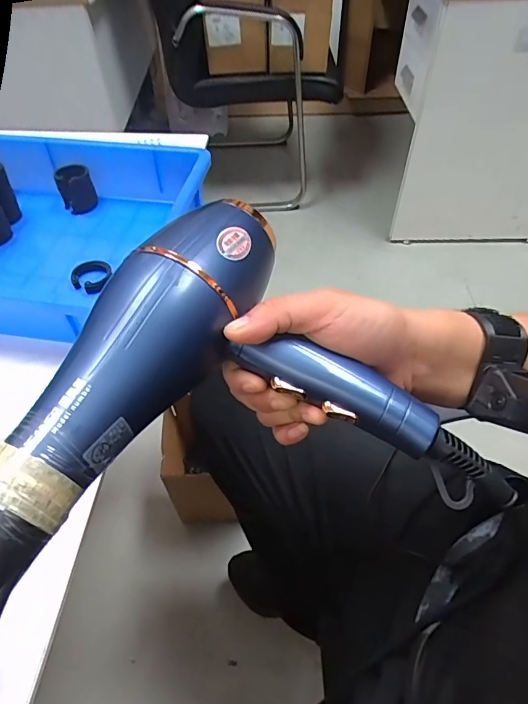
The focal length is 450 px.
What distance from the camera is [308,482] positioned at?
1.551 feet

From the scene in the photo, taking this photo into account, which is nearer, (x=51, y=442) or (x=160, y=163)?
(x=51, y=442)

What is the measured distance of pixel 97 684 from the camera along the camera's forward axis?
84.5 centimetres

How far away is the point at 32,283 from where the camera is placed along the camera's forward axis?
43.0cm

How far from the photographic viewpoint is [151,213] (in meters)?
0.499

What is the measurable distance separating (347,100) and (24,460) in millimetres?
2447

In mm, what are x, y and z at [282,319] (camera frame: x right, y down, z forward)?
(11, -19, 255)

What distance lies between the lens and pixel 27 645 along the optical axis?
9.82 inches

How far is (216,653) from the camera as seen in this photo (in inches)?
34.93

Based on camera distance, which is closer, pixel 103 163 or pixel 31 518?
pixel 31 518

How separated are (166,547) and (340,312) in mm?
871

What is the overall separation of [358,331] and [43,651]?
0.802 feet

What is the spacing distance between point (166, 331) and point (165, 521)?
845 mm

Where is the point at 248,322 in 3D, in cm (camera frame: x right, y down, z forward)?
(-0.9, -1.7, 25.7)

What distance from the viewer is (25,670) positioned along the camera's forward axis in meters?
0.241

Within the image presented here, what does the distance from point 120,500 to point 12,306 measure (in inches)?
27.70

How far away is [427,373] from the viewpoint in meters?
0.291

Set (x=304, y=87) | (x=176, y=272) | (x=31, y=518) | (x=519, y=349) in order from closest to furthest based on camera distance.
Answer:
1. (x=31, y=518)
2. (x=176, y=272)
3. (x=519, y=349)
4. (x=304, y=87)

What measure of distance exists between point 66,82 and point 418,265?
1.200m

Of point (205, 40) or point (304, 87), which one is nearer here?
point (205, 40)

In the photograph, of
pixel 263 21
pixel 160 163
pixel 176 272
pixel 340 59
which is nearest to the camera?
pixel 176 272

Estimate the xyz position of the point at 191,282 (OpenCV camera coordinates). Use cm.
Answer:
(-4.0, -3.9, 25.0)

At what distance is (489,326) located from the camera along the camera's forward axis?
0.301 m
